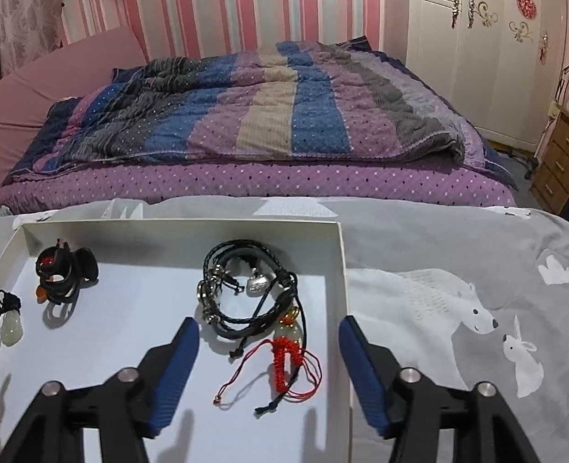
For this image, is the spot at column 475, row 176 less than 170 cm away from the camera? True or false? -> true
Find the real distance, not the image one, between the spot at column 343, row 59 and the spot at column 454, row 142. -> ~114.3 cm
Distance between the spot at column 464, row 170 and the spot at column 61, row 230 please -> ~96.6 cm
